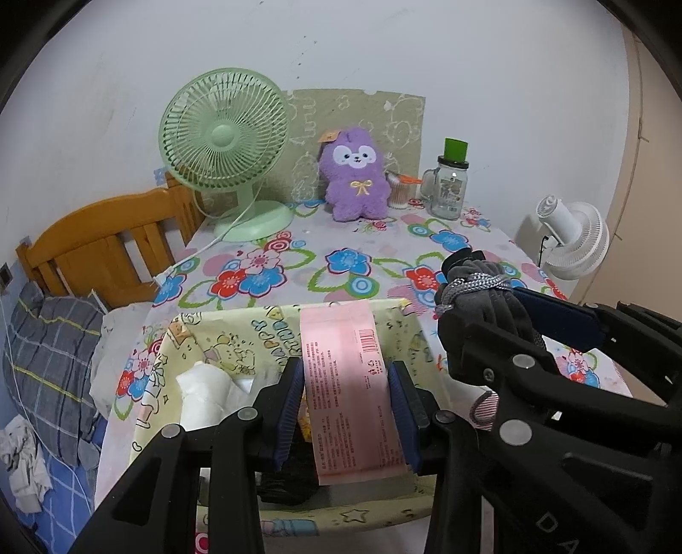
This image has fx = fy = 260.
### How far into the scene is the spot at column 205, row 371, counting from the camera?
~17 centimeters

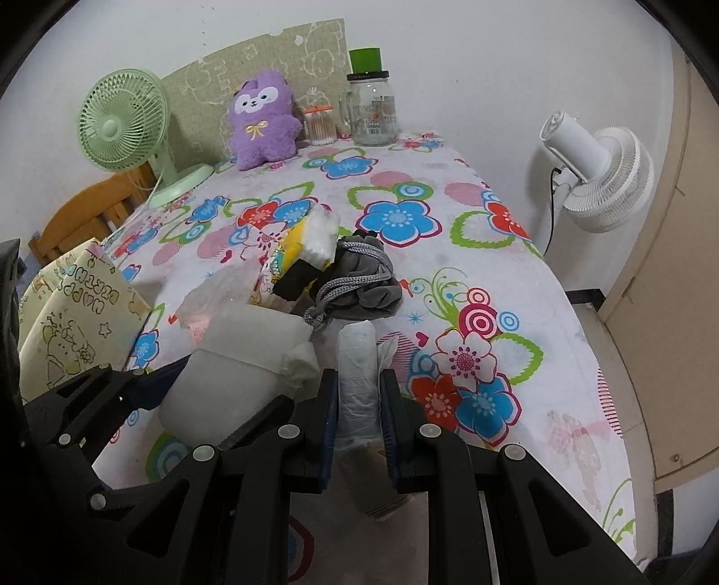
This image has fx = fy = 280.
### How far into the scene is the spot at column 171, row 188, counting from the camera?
~44 centimeters

